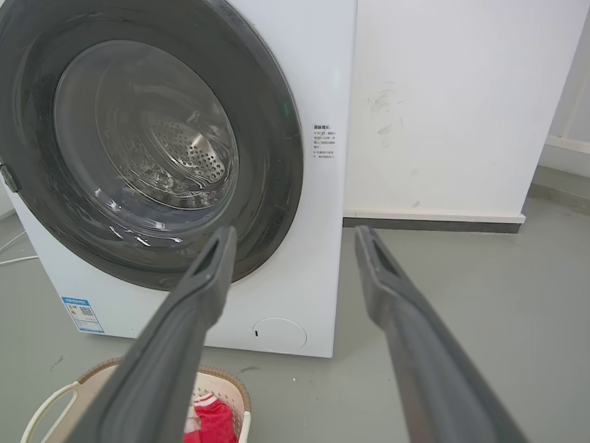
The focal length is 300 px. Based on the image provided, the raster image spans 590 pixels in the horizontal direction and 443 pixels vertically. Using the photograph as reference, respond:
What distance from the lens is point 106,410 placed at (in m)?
0.055

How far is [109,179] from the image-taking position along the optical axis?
55.5 centimetres

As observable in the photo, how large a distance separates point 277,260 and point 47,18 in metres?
0.458

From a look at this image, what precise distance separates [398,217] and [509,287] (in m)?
0.396

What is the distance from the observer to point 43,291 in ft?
2.938

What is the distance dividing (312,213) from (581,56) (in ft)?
4.553

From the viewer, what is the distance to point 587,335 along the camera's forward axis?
2.363ft

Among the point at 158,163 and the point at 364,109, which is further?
the point at 364,109

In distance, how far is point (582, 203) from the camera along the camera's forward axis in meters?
1.215

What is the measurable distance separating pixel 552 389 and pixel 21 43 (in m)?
1.084

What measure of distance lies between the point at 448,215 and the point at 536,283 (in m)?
0.331

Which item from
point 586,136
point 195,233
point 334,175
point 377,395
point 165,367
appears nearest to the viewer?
point 165,367

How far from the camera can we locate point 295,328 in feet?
2.034

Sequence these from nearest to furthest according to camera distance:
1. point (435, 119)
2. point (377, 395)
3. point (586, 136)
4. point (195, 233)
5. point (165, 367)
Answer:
point (165, 367) < point (195, 233) < point (377, 395) < point (435, 119) < point (586, 136)

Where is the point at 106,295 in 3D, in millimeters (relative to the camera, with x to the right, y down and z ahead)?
(-404, 158, 637)

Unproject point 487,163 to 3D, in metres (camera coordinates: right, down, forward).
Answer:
(0.622, -0.187, 0.991)

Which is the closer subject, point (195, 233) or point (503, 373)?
point (195, 233)

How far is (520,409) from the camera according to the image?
576 mm

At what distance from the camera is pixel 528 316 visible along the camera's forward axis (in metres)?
0.779

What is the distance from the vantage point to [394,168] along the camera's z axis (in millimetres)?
1039

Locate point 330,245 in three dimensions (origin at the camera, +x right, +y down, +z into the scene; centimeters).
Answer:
(5.7, 3.9, 50.3)

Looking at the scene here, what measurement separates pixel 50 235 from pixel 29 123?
0.225 metres

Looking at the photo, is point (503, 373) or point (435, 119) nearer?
point (503, 373)
